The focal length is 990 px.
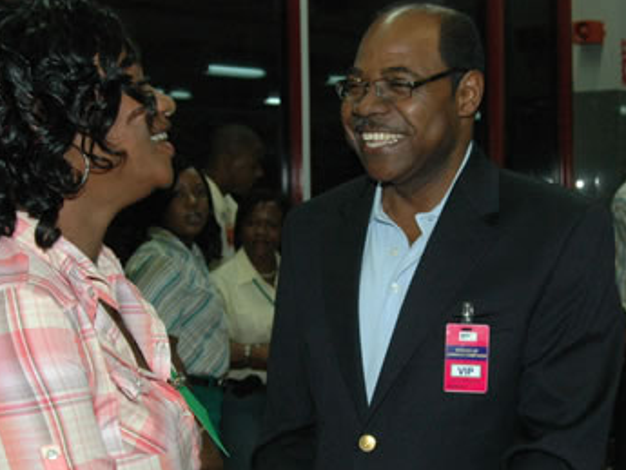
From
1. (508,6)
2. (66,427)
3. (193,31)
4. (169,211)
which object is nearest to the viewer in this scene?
(66,427)

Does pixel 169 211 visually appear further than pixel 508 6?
No

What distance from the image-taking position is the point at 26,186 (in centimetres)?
132

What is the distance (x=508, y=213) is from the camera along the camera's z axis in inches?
65.9

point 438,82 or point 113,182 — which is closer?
point 113,182

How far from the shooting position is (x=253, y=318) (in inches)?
156

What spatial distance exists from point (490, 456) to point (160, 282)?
2.14 meters

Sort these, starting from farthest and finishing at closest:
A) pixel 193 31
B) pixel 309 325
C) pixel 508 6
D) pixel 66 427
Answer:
pixel 508 6
pixel 193 31
pixel 309 325
pixel 66 427

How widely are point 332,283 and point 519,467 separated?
1.48 feet

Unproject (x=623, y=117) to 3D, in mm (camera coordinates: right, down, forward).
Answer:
(2062, -783, 6585)

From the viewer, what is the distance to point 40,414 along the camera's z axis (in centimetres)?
115

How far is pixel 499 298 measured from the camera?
158 centimetres

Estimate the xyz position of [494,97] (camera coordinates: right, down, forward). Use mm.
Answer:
(1188, -901, 6513)

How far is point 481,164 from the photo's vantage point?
177cm

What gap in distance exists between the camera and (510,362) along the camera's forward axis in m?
1.56

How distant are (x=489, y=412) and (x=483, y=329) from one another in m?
0.13

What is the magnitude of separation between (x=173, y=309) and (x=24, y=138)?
225 centimetres

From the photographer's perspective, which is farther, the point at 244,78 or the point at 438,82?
the point at 244,78

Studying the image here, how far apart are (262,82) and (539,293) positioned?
3.69 meters

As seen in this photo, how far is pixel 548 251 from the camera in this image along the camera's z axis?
62.7 inches

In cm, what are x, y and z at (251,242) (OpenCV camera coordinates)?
(-25, 3, 412)

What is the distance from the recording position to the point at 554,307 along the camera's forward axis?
157cm

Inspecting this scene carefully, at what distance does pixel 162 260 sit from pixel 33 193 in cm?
224
